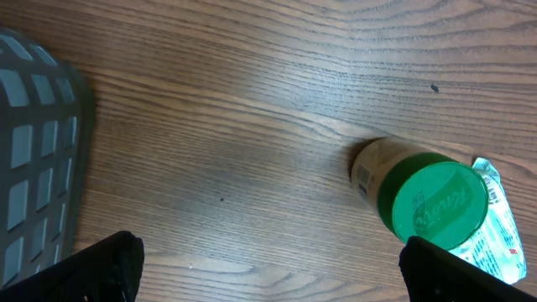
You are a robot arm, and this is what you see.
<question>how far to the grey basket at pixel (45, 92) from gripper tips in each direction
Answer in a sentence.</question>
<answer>Shift 0.131 m left, 0.033 m up and 0.087 m forward.</answer>
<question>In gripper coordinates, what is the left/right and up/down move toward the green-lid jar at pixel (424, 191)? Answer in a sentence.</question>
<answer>To center the green-lid jar at pixel (424, 191) on the tool axis, the gripper moves 0.101 m right and 0.028 m down.</answer>
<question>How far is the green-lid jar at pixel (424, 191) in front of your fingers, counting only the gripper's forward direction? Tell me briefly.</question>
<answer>Close to 0.076 m.</answer>
